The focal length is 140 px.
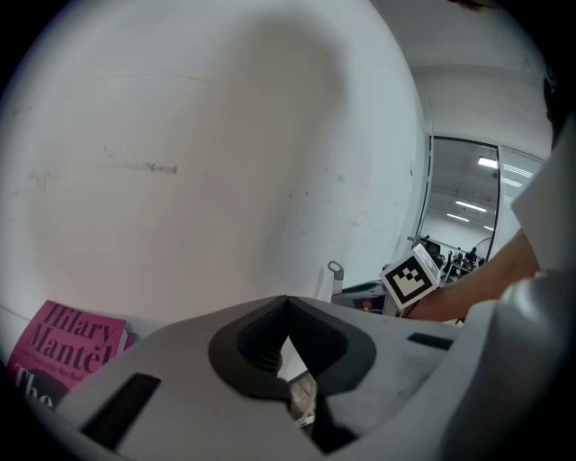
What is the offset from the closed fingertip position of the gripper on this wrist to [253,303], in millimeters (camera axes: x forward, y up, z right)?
(-19, 0, -33)

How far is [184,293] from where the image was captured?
0.463 ft

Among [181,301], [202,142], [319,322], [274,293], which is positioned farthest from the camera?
[274,293]

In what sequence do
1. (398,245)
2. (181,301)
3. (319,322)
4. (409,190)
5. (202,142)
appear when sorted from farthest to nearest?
(398,245) > (409,190) > (181,301) > (202,142) > (319,322)

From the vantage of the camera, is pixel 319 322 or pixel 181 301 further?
pixel 181 301

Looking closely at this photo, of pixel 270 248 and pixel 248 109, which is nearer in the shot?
pixel 248 109

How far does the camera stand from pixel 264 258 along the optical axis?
0.651 ft

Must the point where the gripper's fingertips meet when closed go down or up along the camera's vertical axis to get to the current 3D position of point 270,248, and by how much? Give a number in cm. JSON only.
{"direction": "up", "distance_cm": 2.7}

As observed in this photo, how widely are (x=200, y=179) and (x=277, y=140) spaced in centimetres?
10.6

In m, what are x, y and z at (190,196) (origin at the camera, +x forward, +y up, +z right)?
(0.121, 0.035, -0.101)

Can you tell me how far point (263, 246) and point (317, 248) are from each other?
0.12 m

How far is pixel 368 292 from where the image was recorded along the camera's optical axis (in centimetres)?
21.3

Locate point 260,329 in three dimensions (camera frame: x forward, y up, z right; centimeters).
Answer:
(7.1, -6.1, -1.7)

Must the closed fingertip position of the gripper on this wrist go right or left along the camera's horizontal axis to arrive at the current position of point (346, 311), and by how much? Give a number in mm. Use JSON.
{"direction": "right", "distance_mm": 30}

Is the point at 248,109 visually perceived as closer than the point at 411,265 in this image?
Yes

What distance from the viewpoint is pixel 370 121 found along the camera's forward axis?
26.0 cm

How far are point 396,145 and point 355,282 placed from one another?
0.57 m

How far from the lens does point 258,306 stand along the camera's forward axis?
8.7 centimetres

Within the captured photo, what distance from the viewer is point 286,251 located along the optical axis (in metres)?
0.22

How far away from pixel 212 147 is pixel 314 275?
28.7 centimetres

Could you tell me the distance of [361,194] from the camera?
0.31 metres

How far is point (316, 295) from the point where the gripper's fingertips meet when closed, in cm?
25.0

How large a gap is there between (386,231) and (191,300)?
2.325ft

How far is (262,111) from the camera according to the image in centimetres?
13.2

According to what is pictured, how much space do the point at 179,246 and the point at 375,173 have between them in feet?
1.52

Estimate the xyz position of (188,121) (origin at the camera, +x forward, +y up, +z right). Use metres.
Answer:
(0.095, 0.109, -0.099)

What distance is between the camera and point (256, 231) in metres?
0.18
